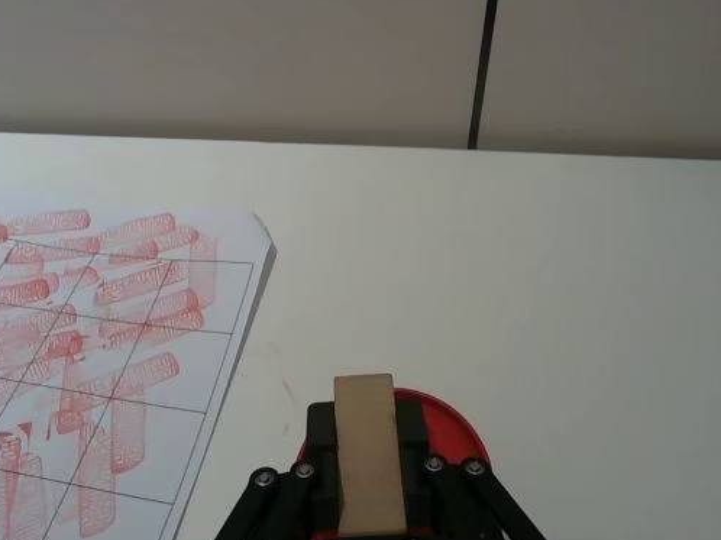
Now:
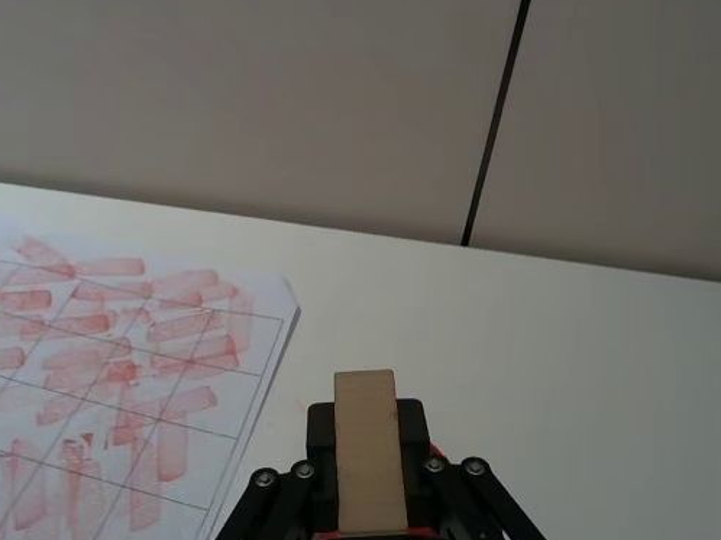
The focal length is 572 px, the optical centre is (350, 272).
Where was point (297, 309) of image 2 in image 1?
[271, 248]
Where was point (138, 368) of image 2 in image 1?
[84, 339]
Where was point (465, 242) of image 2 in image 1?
[472, 144]
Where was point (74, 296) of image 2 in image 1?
[7, 261]
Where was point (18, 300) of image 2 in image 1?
out of view
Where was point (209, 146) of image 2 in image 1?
[148, 64]
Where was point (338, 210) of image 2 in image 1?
[314, 127]
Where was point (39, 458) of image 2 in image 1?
out of view
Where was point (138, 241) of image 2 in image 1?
[80, 189]
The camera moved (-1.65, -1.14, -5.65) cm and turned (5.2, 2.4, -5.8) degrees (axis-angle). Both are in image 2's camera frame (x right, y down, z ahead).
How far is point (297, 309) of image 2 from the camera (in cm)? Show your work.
In image 1: (271, 248)
Lens distortion: small
With the camera's turn undone = (271, 248) rotated by (-5.2, -2.4, 5.8) degrees = (247, 291)
Shift in x = 247 - 297 = -50 px
Pixels from centre = 247 - 350 = -103 px
Depth = (focal length * move right - pixels from centre * move ahead) / shift = (572 * (-1.65) - (-103) * (-5.65)) / (-50) = (-943.8 - 581.95) / (-50) = -1525.75 / (-50) = 30.5 cm
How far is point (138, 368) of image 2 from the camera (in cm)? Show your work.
In image 1: (84, 339)
Lens distortion: small
With the camera's turn undone = (84, 339) rotated by (-5.2, -2.4, 5.8) degrees = (42, 365)
Shift in x = 42 - 138 = -96 px
Pixels from centre = 42 - 350 = -308 px
Depth = (focal length * move right - pixels from centre * move ahead) / shift = (572 * (-1.65) - (-308) * (-5.65)) / (-96) = (-943.8 - 1740.2) / (-96) = -2684 / (-96) = 28.0 cm
